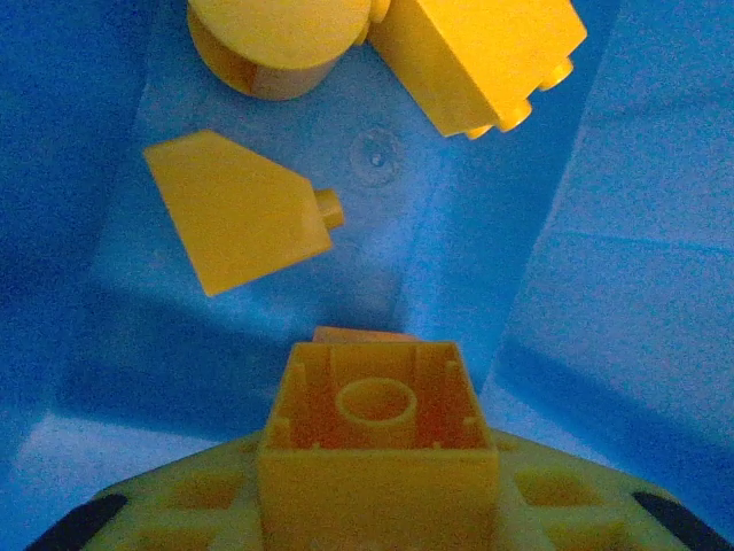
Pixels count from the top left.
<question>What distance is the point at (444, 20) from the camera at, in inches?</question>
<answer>Close to 3.9 in.</answer>
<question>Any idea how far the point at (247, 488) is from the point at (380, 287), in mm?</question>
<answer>About 81 mm.</answer>
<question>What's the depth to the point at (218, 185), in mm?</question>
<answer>The depth is 91 mm.</answer>
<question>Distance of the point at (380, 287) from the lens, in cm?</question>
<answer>Around 13.8 cm.</answer>
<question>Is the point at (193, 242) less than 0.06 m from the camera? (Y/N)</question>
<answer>N.</answer>
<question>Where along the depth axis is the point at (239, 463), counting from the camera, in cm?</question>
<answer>Approximately 7.3 cm.</answer>
